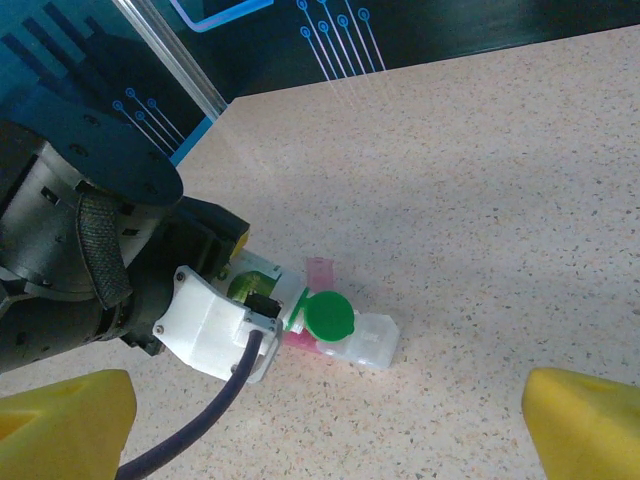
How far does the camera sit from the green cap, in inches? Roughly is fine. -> approx. 11 in
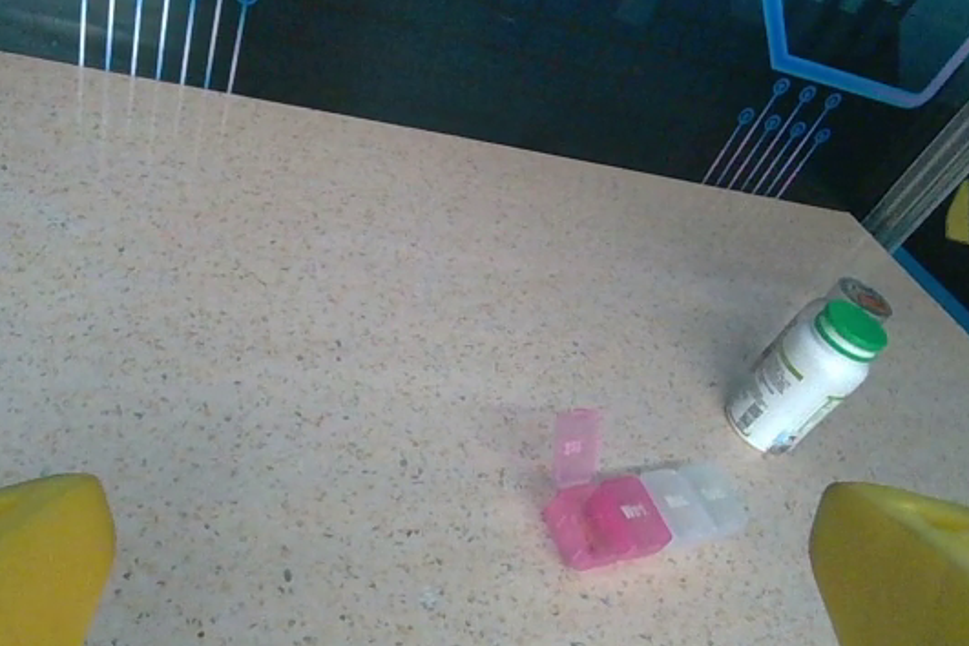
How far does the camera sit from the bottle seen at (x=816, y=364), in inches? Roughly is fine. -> approx. 17 in
